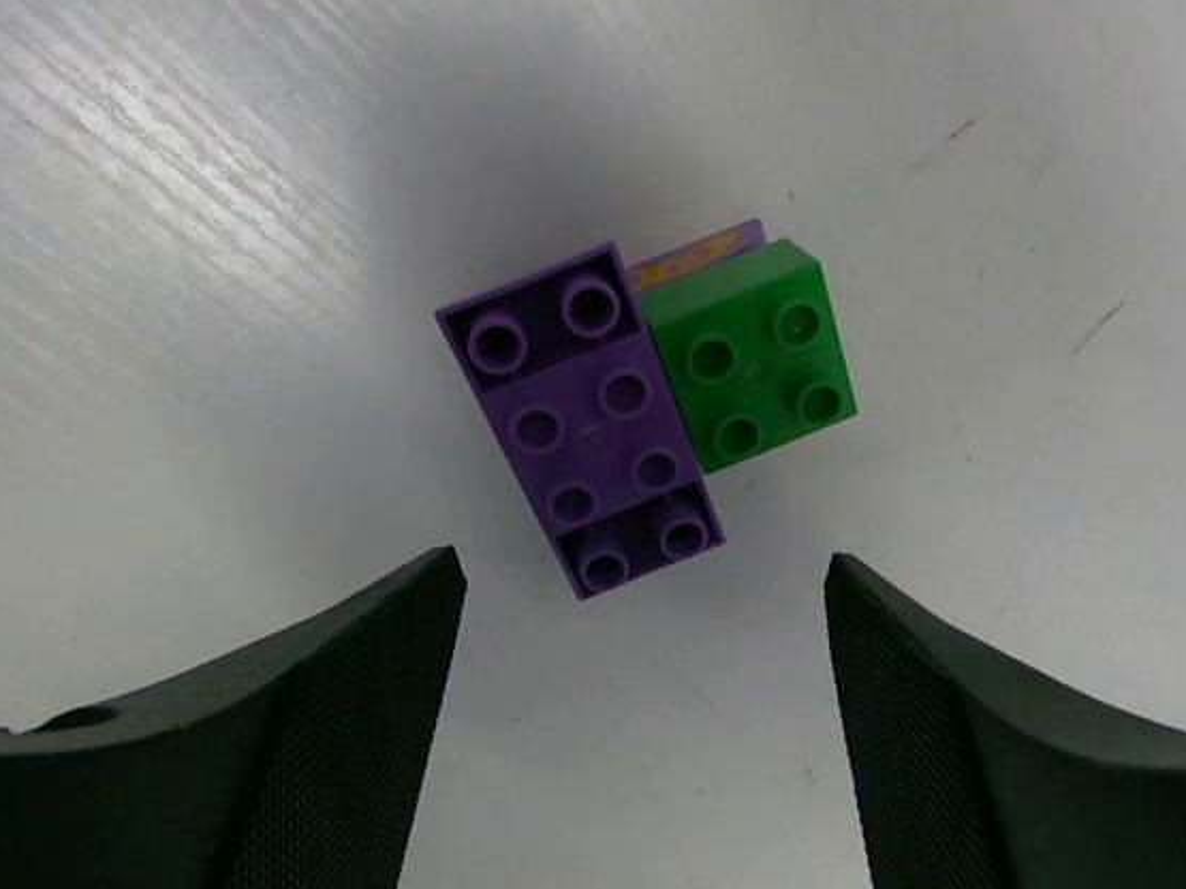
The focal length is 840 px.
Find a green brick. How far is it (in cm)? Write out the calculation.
Pixel: (755, 355)
Endpoints: (721, 260), (789, 440)
Size in pixels = √((789 − 721)² + (440 − 260)²) = 192 px
Actual size ≈ 3.6 cm
Distance = focal length × actual size / size in pixels = 840 × 3.6 / 192 = 15.8 cm
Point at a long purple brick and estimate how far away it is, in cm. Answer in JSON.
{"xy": [584, 422], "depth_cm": 14.6}
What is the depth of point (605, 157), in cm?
16.3
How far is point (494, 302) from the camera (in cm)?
13.6
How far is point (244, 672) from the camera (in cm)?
9.0
